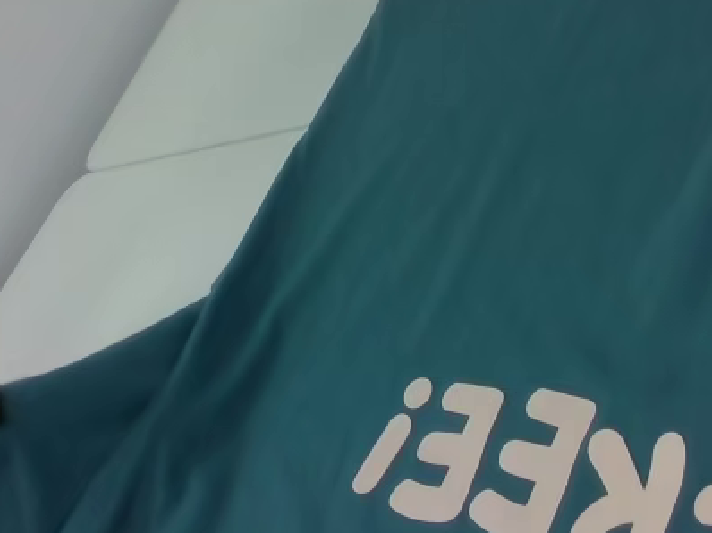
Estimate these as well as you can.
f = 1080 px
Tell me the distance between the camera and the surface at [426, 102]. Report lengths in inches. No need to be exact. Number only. 21
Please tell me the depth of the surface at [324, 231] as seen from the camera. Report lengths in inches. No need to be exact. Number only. 21
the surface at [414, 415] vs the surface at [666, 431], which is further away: surface at [414, 415]
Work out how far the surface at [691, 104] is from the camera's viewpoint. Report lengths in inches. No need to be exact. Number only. 16
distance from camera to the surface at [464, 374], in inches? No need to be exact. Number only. 16
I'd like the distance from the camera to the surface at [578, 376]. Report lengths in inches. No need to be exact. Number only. 15
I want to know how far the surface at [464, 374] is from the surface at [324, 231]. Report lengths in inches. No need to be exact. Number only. 6
